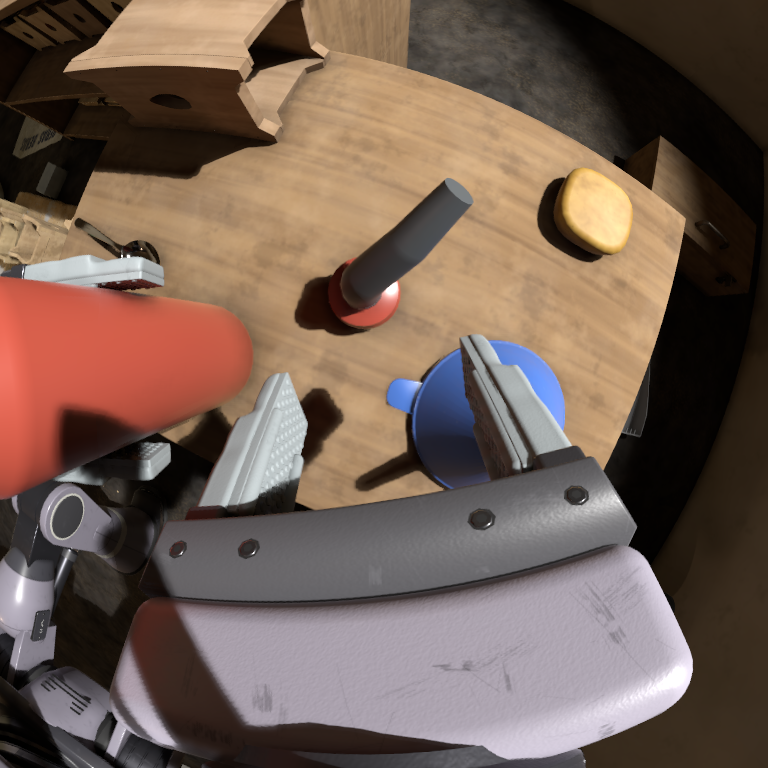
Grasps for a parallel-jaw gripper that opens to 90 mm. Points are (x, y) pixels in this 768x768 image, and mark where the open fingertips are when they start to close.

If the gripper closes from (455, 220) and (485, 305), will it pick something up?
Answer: No

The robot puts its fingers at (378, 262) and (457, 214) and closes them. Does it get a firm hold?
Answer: No

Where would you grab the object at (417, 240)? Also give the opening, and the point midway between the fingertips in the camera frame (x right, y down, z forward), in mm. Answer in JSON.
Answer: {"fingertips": [[368, 206], [444, 290]], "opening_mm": 56, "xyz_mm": [11, -65, 167]}

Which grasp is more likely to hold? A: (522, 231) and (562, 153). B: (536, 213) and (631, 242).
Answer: B

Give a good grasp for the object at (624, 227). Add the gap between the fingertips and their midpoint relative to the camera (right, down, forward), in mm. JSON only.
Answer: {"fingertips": [[542, 188], [629, 242]], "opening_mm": 84, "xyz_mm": [157, -129, 231]}

